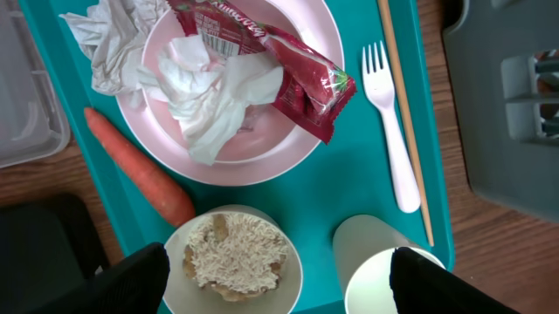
If this photo were flipped upside down, would the carrot appear above the red wrapper?
[A] yes [B] no

[A]

If I crop a thin strip at a time from the right side, which of the carrot or the red wrapper stays in the picture longer?
[A] the red wrapper [B] the carrot

[B]

If some code reports x(the red wrapper) < x(the carrot) for this photo, which way across the image, left or right, does its x-axis run?
[A] left [B] right

[A]

